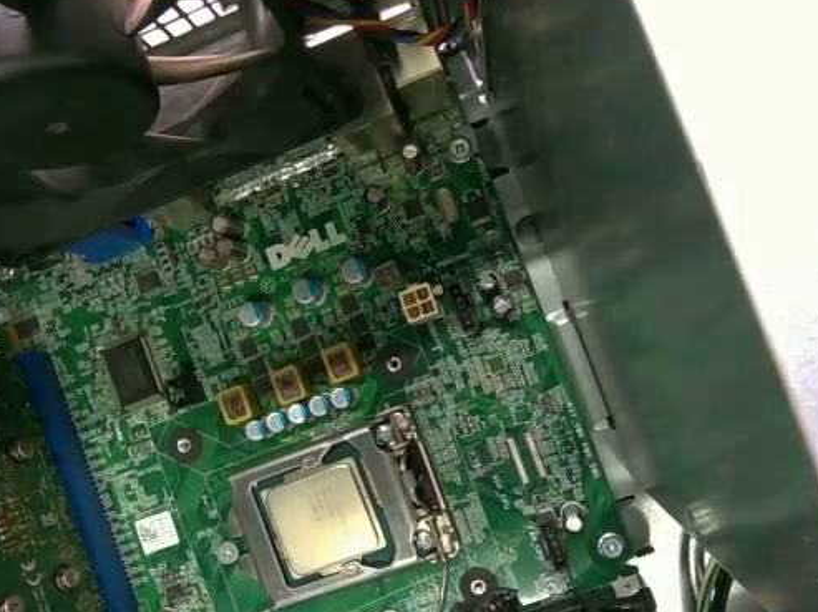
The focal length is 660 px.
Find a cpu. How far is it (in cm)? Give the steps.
Location: (319, 513)
Opposite edges: (274, 540), (369, 502)
Size in the image = sqrt((369 - 274)^2 + (540 - 502)^2) = 102 px
True size ≈ 3.3 cm
Depth = focal length * true size / size in the image = 660 * 3.3 / 102 = 21.4 cm
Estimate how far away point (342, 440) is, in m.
0.208
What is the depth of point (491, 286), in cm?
20.1
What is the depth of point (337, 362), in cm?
20.6
